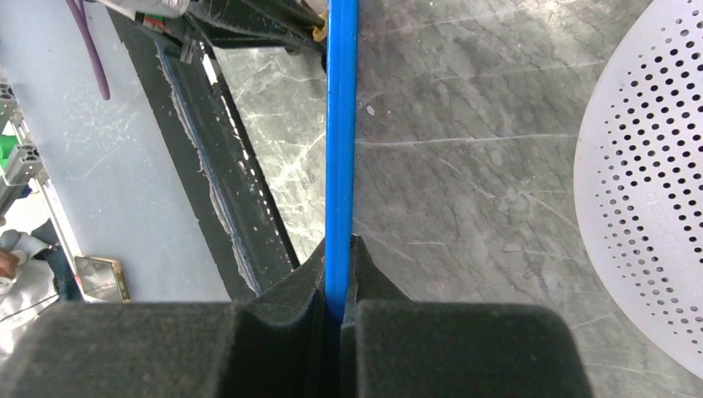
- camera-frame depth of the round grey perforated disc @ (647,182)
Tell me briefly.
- Looks like 142 mm.
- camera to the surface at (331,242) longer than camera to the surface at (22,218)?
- no
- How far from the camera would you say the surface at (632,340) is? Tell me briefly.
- Roughly 215 mm from the viewpoint.
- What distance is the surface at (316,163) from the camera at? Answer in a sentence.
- It's roughly 313 mm from the lens.
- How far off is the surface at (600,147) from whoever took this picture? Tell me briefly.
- Somewhere near 148 mm.
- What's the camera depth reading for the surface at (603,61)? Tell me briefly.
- About 193 mm from the camera.
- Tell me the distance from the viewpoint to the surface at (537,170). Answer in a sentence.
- It's roughly 222 mm from the lens.
